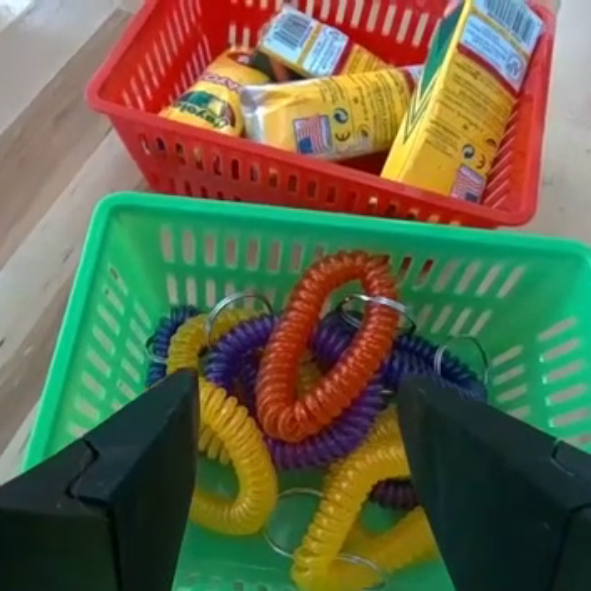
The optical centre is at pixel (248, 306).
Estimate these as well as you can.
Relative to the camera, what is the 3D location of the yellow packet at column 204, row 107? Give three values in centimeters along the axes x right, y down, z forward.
(-1.6, -7.4, 20.2)

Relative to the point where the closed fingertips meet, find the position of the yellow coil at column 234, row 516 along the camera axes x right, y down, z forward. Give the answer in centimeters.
(-1.4, 4.3, 4.8)

